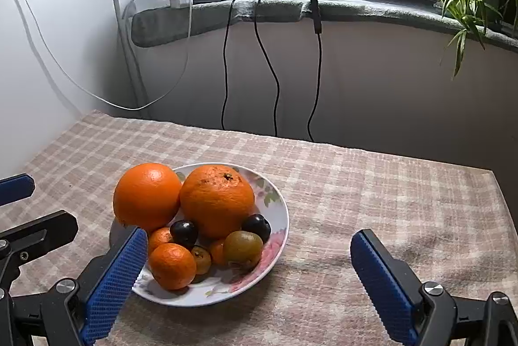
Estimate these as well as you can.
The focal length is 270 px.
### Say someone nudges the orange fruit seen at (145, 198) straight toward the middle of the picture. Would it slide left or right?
right

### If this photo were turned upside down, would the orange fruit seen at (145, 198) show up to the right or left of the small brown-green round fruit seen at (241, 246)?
right

